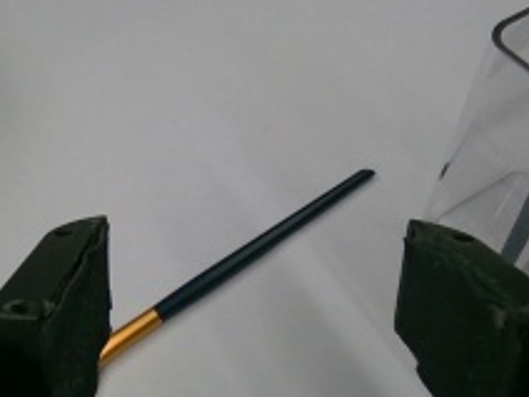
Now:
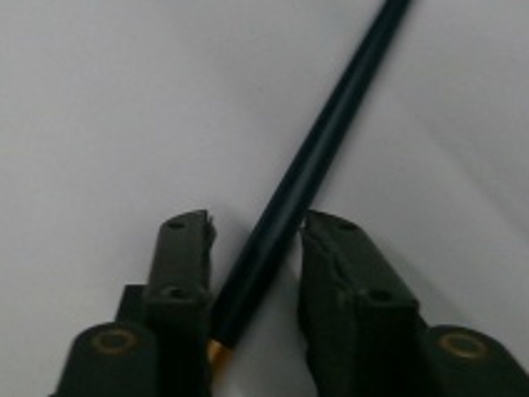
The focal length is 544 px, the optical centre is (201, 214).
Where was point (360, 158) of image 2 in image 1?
[273, 258]
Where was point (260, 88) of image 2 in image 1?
[227, 219]
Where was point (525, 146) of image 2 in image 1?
[361, 259]
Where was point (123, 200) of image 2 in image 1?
[148, 269]
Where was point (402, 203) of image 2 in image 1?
[292, 282]
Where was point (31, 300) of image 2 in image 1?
hidden
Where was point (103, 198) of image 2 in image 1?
[138, 267]
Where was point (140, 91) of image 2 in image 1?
[166, 215]
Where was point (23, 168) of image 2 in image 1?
hidden
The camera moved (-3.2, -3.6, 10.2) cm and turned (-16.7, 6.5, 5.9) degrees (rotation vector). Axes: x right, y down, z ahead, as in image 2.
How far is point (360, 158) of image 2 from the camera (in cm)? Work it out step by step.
Same point in image 1: (273, 258)
Lens distortion: small
With the camera's turn undone = (273, 258) rotated by (16.7, -6.5, -5.9) degrees = (207, 93)
Parallax in x = 207 - 360 = -153 px
Pixels from centre = 207 - 201 = 6 px
Depth = (focal length · move right - pixels from centre · move ahead) / parallax = (544 · (-3.2) - 6 · 10.2) / (-153) = (-1740.8 - 61.2) / (-153) = -1802 / (-153) = 11.8 cm
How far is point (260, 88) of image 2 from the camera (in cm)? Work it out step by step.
Same point in image 1: (227, 219)
Lens distortion: small
With the camera's turn undone = (227, 219) rotated by (16.7, -6.5, -5.9) degrees = (157, 57)
Parallax in x = 157 - 260 = -103 px
Pixels from centre = 157 - 201 = -44 px
Depth = (focal length · move right - pixels from centre · move ahead) / parallax = (544 · (-3.2) - (-44) · 10.2) / (-103) = (-1740.8 - (-448.8)) / (-103) = -1292 / (-103) = 12.5 cm
